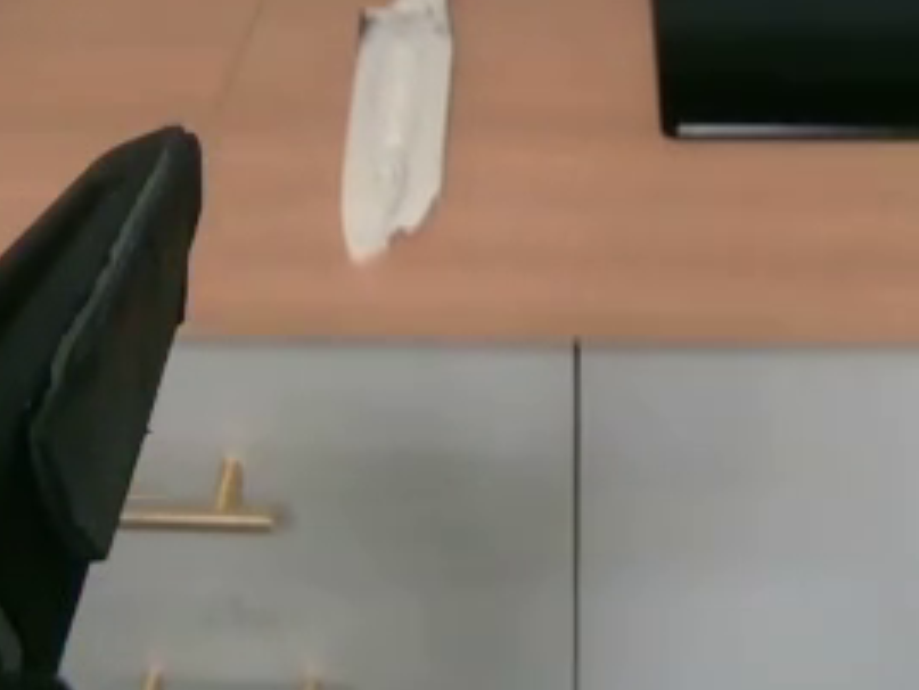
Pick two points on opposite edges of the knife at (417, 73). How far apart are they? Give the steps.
Physical size ≈ 4.6 cm
Endpoints: (354, 68), (452, 77)
Apparent size = √((452 - 354)² + (77 - 68)²) = 98 px
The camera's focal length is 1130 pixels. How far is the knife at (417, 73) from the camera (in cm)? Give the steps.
Depth = focal length · physical size / apparent size = 1130 · 4.6 / 98 = 53.0 cm
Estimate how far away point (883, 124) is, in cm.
49.8
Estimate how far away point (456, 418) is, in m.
0.496
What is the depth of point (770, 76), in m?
0.523
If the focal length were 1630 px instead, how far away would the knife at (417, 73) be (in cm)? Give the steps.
Depth = focal length · physical size / apparent size = 1630 · 4.6 / 98 = 76.5 cm
